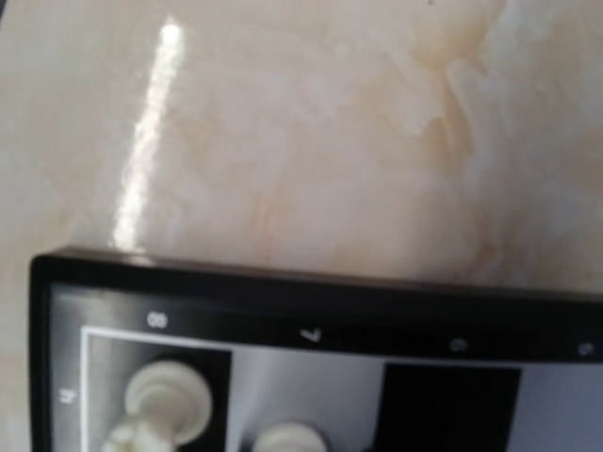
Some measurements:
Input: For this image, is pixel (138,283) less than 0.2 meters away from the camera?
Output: Yes.
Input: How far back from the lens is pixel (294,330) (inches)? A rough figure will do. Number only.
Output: 4
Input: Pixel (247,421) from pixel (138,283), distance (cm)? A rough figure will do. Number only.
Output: 4
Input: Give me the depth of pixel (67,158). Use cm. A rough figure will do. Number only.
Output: 11
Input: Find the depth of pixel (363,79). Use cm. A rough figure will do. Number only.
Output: 11
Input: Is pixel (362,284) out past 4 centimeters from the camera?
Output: Yes.
